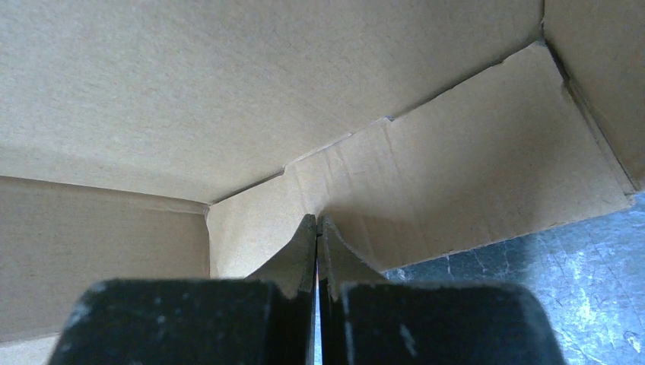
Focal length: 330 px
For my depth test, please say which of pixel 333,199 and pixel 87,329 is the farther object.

Pixel 333,199

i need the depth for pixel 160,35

~7.4 centimeters

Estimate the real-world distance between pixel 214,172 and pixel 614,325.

~15.5 centimeters

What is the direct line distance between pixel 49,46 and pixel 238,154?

~7.2 centimeters

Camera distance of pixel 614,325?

~10.2 centimeters

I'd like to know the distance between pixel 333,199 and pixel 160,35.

~9.0 centimeters

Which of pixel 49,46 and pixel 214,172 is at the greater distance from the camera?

Pixel 214,172

